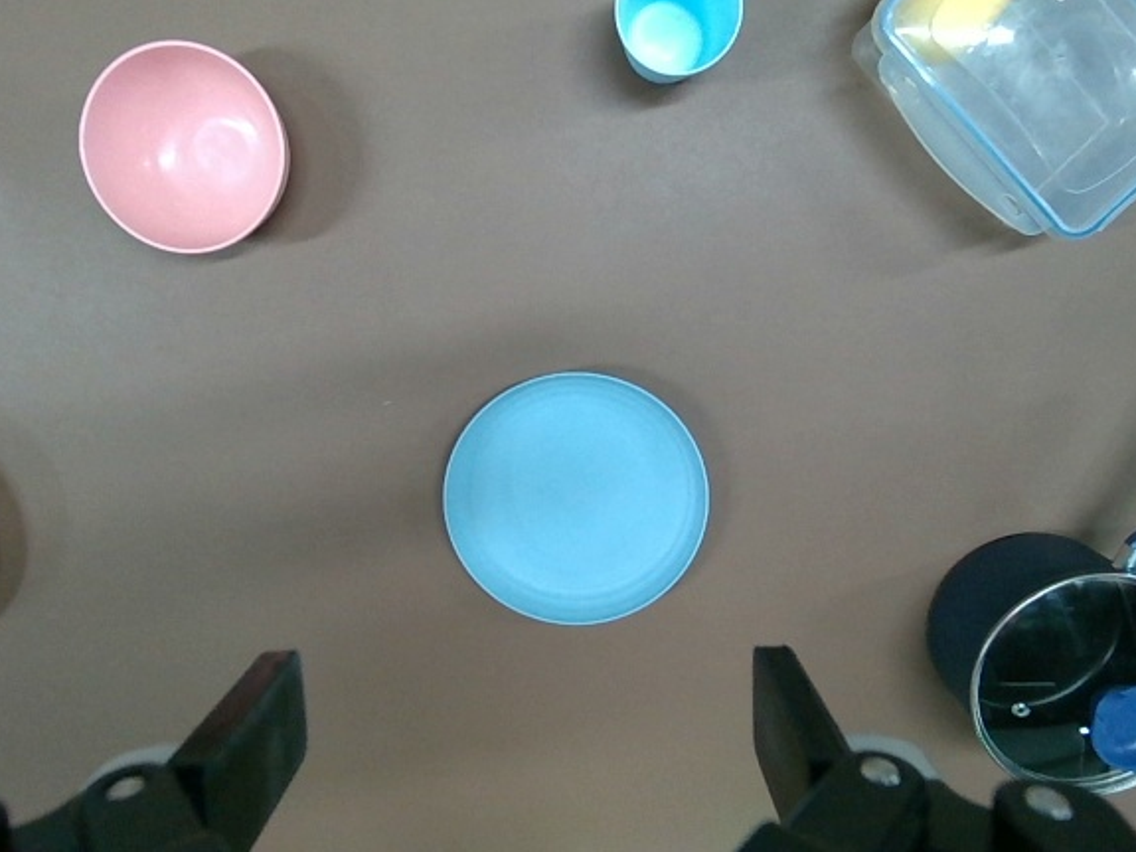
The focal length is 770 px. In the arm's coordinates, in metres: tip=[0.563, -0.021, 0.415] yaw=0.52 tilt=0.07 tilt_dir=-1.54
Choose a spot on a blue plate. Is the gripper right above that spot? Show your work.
Blue plate: pixel (573, 497)
Where the gripper would land: (580, 359)
Error right in the picture ~ -0.007 m
Error up in the picture ~ -0.108 m
Picture right, in the arm's axes = (cos(yaw), sin(yaw)) = (cos(0.52), sin(0.52)) = (0.868, 0.497)
Picture up, in the arm's axes = (-sin(yaw), cos(yaw)) = (-0.497, 0.868)
Move = error right * picture right + error up * picture up = -0.007 * (0.868, 0.497) + (-0.108) * (-0.497, 0.868) = (0.048, -0.097) m
New position = tip + move = (0.563, -0.021) + (0.048, -0.097) = (0.611, -0.118) m
Distance to move = sqrt(0.048**2 + (-0.097)**2) = 0.108 m
Lined up (within 0.02 m)? 0.108 >= 0.02, so no
